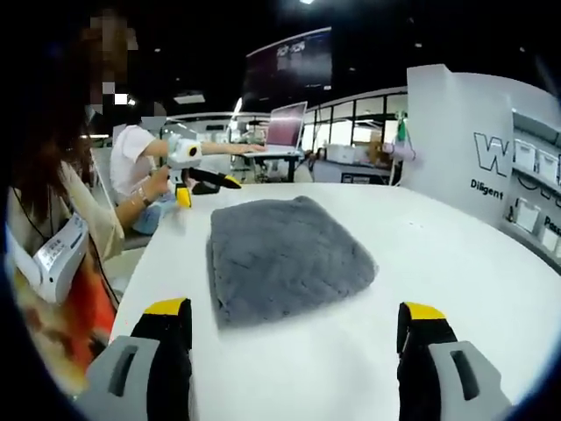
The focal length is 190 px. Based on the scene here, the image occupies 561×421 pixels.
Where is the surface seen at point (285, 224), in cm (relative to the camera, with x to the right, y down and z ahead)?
(-0.7, 0.7, 23.7)

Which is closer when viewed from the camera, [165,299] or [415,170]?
[165,299]

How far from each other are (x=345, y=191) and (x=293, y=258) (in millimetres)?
584

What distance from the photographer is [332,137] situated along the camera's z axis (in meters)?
4.93

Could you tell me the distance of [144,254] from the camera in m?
0.22

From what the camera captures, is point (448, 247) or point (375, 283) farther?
point (448, 247)

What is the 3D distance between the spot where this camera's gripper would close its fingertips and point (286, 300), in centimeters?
4.1

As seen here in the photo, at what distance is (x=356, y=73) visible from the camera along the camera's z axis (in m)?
2.61

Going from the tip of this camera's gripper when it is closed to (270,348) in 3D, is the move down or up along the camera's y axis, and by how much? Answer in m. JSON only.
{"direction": "down", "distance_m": 0.054}

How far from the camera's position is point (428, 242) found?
0.33 meters

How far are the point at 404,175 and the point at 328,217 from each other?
9.104ft

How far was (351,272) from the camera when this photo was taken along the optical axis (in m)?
0.19

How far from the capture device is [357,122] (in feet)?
13.07

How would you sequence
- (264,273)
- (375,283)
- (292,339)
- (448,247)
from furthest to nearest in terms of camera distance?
(448,247)
(375,283)
(264,273)
(292,339)

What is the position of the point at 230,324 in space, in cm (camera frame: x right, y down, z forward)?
(-5.6, 9.9, 14.8)

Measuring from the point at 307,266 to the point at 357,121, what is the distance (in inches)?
190.06

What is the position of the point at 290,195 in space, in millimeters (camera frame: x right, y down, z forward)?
(-1, -75, 589)

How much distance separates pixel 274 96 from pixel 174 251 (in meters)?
0.87

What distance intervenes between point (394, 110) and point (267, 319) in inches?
166.91

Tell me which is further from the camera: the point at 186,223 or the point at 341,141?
the point at 341,141

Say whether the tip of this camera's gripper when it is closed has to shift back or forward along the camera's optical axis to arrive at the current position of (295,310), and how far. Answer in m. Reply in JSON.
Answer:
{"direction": "forward", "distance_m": 0.036}

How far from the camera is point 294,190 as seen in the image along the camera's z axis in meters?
0.66

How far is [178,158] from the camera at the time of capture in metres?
0.33

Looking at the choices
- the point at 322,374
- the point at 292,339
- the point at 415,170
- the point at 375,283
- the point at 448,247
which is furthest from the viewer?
the point at 415,170

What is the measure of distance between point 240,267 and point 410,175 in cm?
287.5

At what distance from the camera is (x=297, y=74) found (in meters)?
0.66

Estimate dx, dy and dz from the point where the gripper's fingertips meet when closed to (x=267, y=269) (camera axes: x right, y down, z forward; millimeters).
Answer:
(-34, -6, 46)
